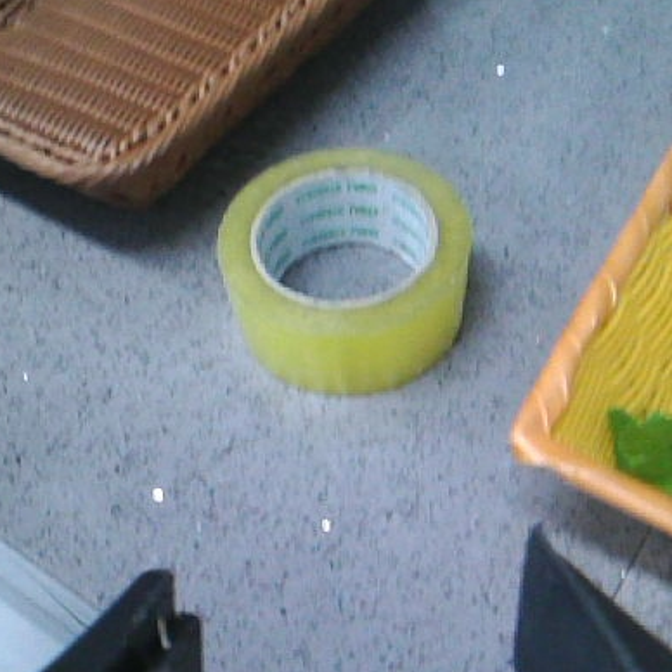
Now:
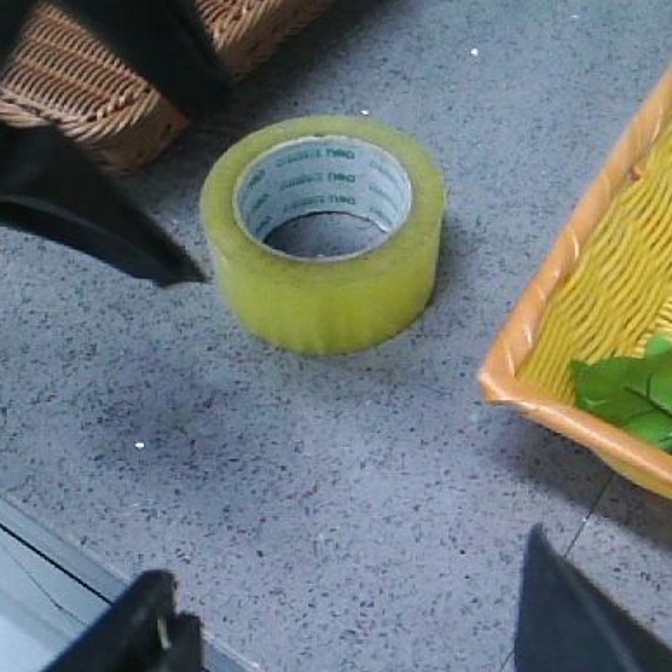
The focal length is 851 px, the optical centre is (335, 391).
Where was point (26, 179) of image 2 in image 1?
moved
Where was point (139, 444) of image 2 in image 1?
[157, 494]
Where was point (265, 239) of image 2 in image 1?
[285, 277]
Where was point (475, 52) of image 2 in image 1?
[501, 70]
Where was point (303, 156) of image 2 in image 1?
[324, 191]
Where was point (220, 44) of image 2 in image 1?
[237, 76]
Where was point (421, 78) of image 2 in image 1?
[445, 99]
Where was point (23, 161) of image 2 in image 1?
moved
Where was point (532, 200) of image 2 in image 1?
[563, 228]
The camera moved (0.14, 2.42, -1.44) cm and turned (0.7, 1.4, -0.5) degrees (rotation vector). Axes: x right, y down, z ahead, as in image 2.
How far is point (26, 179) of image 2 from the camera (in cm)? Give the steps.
Same point in image 1: it moved, so can't triangulate
Depth ≈ 24.6 cm
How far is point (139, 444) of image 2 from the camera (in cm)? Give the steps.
Same point in image 1: (157, 494)
Lens distortion: small
Corrected for the turn = (157, 494) rotated by (-0.7, -1.4, 0.5) degrees = (134, 503)
Shift in y = 503 - 444 = 59 px
Pixels from centre = 503 - 391 = 112 px
Depth = (focal length × move down - pixels from centre × move ahead) / shift = (851 × 2.42 - 112 × (-1.44)) / 59 = (2059.42 - (-161.28)) / 59 = 2220.7 / 59 = 37.6 cm
